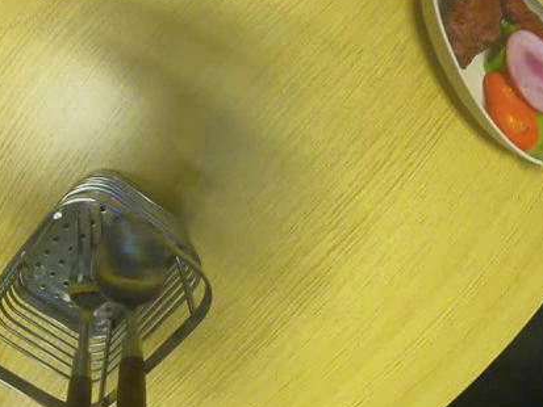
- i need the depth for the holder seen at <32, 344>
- 233 mm
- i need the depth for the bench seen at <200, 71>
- 242 mm
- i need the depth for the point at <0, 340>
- 235 mm
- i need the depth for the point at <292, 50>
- 252 mm
